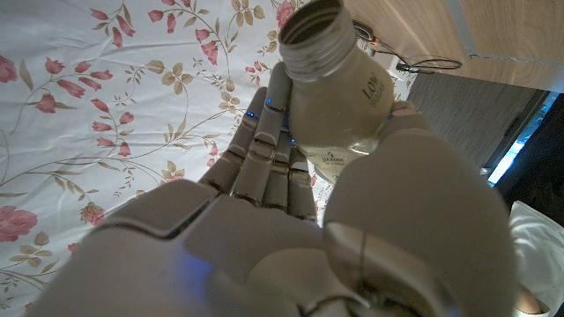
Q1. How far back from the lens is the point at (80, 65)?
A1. About 27.9 cm from the camera.

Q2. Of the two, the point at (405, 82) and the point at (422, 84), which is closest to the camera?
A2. The point at (405, 82).

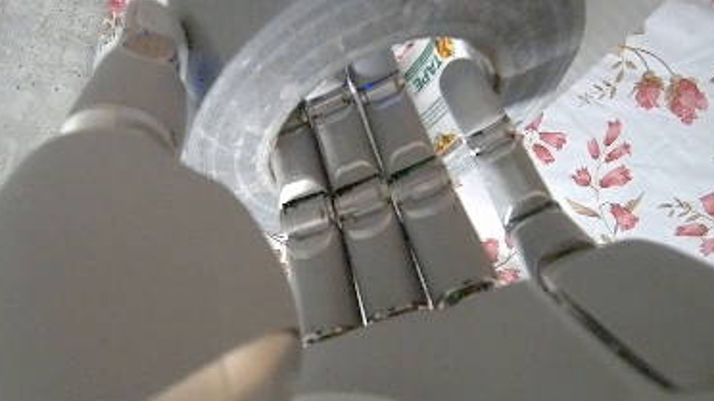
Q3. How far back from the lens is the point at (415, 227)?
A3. About 10.9 cm from the camera.

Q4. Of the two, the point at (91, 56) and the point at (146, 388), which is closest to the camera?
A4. The point at (146, 388).

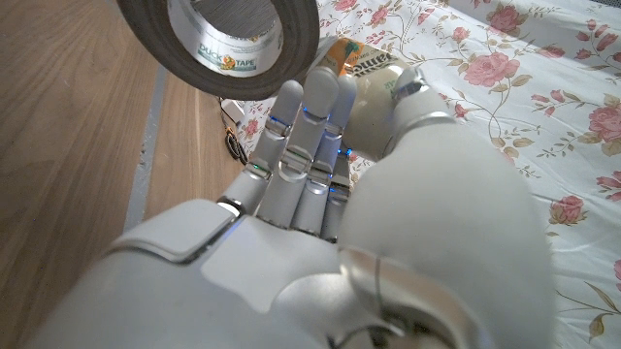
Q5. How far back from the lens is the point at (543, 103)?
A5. About 36.3 cm from the camera.

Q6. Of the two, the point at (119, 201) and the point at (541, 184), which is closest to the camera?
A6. The point at (119, 201).

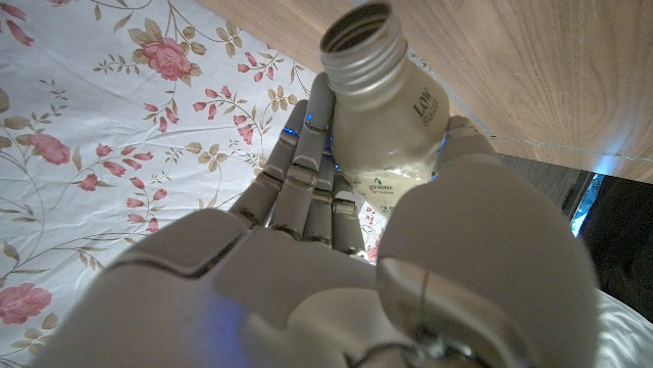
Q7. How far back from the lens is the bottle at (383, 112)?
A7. About 10.7 cm from the camera.

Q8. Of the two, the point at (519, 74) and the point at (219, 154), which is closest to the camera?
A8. The point at (519, 74).

